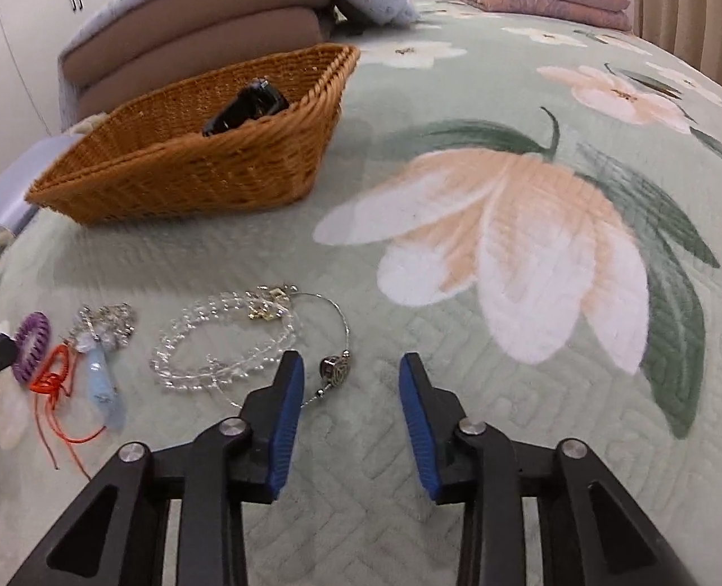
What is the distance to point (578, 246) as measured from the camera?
0.149 m

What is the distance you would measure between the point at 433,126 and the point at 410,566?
0.267 metres

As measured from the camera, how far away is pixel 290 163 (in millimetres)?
168

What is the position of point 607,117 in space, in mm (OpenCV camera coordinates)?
(238, -163, 236)

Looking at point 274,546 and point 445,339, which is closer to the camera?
point 274,546

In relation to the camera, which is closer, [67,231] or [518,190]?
[518,190]

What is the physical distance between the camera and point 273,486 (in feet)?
0.212

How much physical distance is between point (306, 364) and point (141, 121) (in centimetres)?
35.5

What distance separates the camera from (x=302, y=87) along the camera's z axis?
26.7 centimetres

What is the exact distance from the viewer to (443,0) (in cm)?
99.6

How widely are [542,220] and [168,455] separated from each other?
18.8 centimetres

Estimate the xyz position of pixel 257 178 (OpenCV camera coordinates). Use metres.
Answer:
(-0.055, -0.061, 0.171)

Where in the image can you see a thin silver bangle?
[335,343]

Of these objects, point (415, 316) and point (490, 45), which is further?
point (490, 45)

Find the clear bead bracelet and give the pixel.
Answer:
(222, 343)

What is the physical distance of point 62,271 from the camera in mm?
208

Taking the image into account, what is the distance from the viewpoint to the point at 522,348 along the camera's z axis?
124mm

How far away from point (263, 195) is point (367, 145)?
91mm

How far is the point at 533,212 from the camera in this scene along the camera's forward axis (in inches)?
6.59

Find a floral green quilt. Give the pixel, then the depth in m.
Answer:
(520,249), 0.154 m
